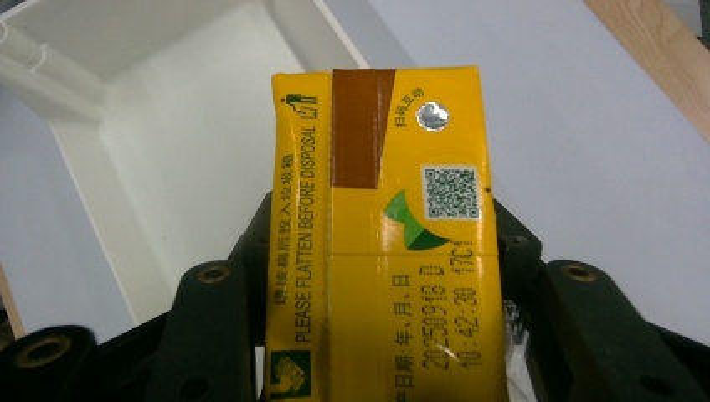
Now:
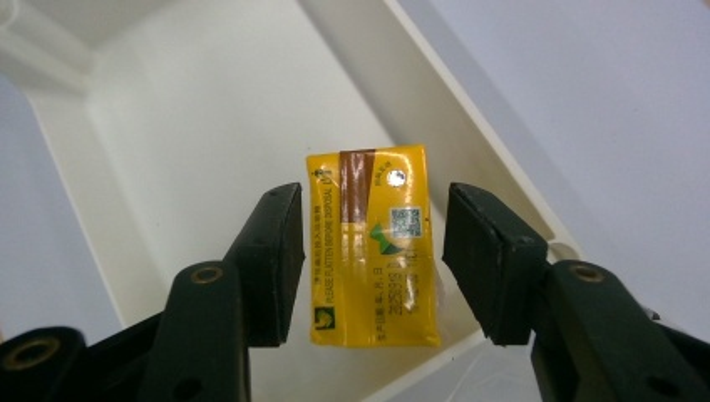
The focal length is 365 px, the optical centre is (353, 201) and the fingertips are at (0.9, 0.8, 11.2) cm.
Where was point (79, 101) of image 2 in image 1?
[94, 128]
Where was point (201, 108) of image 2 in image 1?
[202, 132]
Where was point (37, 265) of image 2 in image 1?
[57, 274]
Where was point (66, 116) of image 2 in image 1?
[83, 142]
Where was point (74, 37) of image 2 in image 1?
[90, 73]
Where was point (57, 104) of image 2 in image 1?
[76, 132]
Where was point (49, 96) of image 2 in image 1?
[69, 125]
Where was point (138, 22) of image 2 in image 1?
[146, 58]
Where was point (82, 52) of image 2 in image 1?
[97, 86]
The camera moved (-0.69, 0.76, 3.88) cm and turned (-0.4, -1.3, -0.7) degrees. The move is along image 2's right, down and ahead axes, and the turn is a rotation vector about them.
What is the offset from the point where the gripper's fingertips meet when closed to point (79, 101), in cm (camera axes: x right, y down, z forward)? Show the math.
In image 1: (94, 128)
Lens distortion: small
Without the rotation = (94, 128) rotated by (0.4, 1.3, 0.7) degrees = (107, 123)
Parallax in x = 107 − 79 = 28 px
Pixels from centre = 107 − 353 = -246 px
Depth = (focal length × move right − pixels from centre × move ahead) / parallax = (365 × (-0.69) − (-246) × 3.88) / 28 = (-251.85 − (-954.48)) / 28 = 702.63 / 28 = 25.1 cm
Right of the camera ≈ -19.1 cm
Down from the camera ≈ -7.0 cm
Offset = (right, down, depth) − fingertips = (-19.1, -7.0, 25.1) − (0.9, 0.8, 11.2) = (-20.0, -7.8, 13.9) cm
If I closed now, would that point be between the fingertips? no
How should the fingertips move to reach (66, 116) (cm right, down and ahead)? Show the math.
In image 1: (83, 142)
Lens distortion: small
Without the rotation = (83, 142) rotated by (0.4, 1.3, 0.7) degrees = (96, 137)
Parallax in x = 96 − 66 = 30 px
Pixels from centre = 96 − 353 = -257 px
Depth = (focal length × move right − pixels from centre × move ahead) / parallax = (365 × (-0.69) − (-257) × 3.88) / 30 = (-251.85 − (-997.16)) / 30 = 745.31 / 30 = 24.8 cm
Right of the camera ≈ -19.8 cm
Down from the camera ≈ -5.9 cm
Offset = (right, down, depth) − fingertips = (-19.8, -5.9, 24.8) − (0.9, 0.8, 11.2) = (-20.7, -6.7, 13.6) cm
If I closed now, would that point be between the fingertips? no
